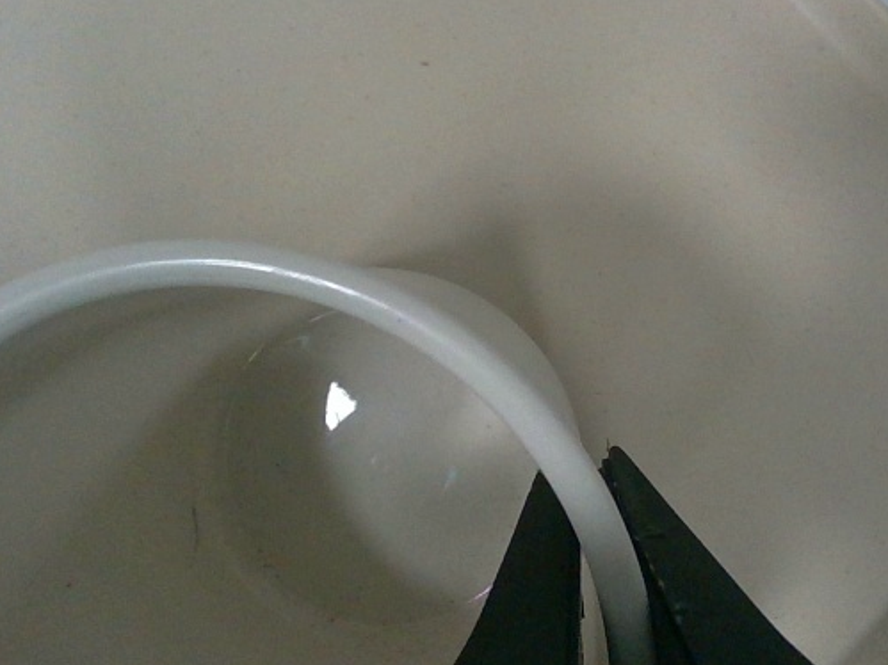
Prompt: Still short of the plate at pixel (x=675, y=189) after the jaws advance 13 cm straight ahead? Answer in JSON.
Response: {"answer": false}

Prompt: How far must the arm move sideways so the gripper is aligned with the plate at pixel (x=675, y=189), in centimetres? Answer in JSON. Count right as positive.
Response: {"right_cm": 3.6}

